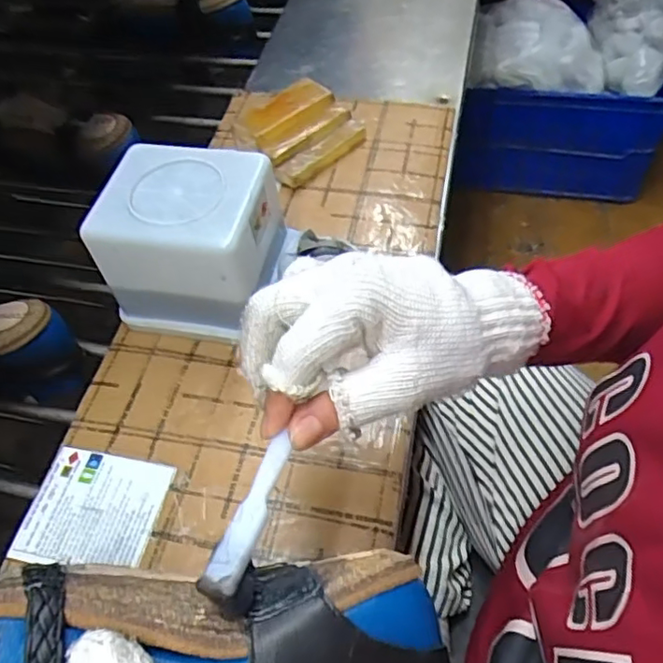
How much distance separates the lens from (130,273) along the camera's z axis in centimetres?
40.8

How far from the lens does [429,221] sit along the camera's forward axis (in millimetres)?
520

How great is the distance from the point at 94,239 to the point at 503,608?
0.34m

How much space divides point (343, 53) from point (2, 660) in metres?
0.68

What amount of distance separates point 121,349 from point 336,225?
0.684 ft

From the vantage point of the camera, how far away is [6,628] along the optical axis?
0.20 meters

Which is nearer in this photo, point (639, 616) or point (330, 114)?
point (639, 616)

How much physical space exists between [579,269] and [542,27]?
1.32m

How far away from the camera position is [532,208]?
1657 millimetres

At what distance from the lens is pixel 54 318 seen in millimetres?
480

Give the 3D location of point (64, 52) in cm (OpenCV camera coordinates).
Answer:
(-38.6, -40.4, 86.8)

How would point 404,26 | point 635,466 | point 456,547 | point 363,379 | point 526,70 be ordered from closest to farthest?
point 635,466 < point 363,379 < point 456,547 < point 404,26 < point 526,70

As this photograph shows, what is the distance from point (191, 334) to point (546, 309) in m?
0.26

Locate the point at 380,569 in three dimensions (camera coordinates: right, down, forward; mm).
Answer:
(19, 93, 233)

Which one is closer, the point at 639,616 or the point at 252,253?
the point at 639,616

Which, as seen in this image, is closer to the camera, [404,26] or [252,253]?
[252,253]

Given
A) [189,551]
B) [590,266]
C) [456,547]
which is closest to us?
[590,266]

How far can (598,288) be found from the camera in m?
0.32

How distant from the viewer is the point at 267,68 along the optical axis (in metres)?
0.68

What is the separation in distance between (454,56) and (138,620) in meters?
0.65

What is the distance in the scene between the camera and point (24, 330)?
17.88 inches

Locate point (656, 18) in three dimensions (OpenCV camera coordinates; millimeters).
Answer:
(746, -718, 1372)

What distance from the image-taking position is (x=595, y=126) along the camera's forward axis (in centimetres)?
144.0
